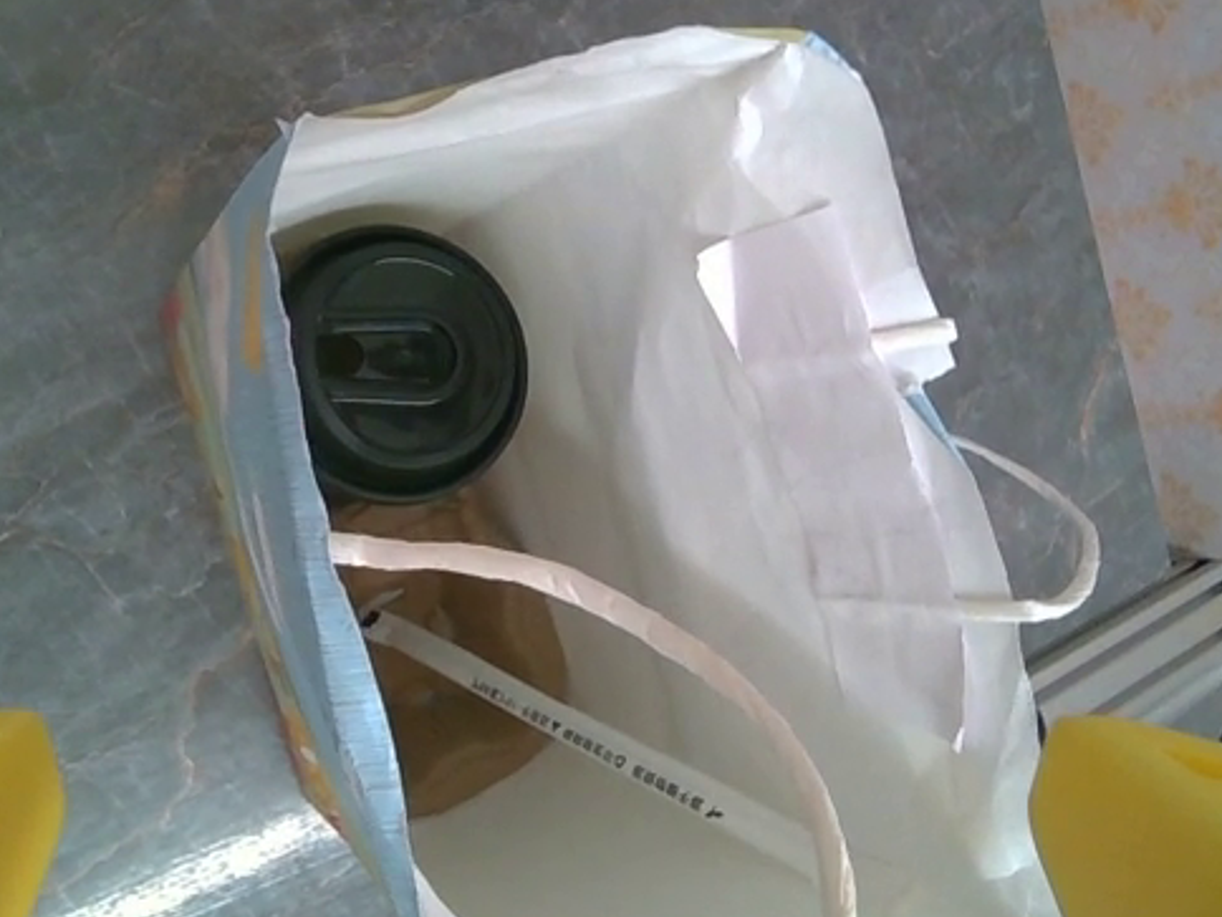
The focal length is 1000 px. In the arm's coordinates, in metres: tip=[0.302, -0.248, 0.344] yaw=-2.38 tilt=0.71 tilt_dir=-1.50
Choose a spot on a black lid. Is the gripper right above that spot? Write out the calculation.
Black lid: at (405, 332)
Where the gripper would land: (328, 642)
Offset right in the picture ≈ 0.060 m
Offset up in the picture ≈ 0.070 m
Picture right, in the arm's axes = (cos(yaw), sin(yaw)) = (cos(-2.38), sin(-2.38)) = (-0.724, -0.690)
Picture up, in the arm's axes = (-sin(yaw), cos(yaw)) = (0.690, -0.724)
Move = offset right × picture right + offset up × picture up = 0.060 × (-0.724, -0.690) + 0.070 × (0.690, -0.724) = (0.005, -0.092) m
New position = tip + move = (0.302, -0.248) + (0.005, -0.092) = (0.307, -0.340) m
Distance to move = √(0.005² + (-0.092)²) = 0.092 m
Lined up (within 0.02 m)? 0.092 ≥ 0.02, so no
